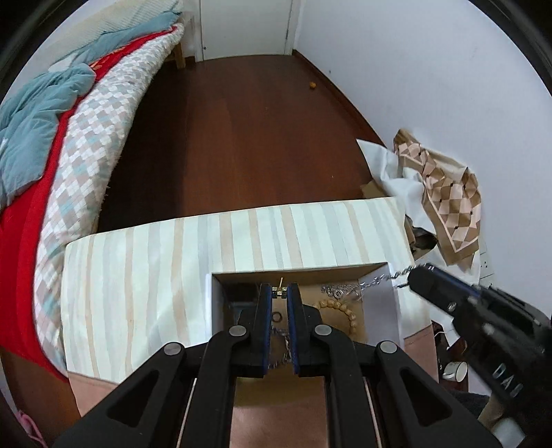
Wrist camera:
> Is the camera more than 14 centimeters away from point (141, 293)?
Yes.
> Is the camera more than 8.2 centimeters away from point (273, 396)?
Yes.
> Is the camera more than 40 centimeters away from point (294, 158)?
Yes.
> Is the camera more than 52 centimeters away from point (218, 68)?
Yes.
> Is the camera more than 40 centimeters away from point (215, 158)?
Yes.
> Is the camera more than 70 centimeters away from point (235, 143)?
Yes.
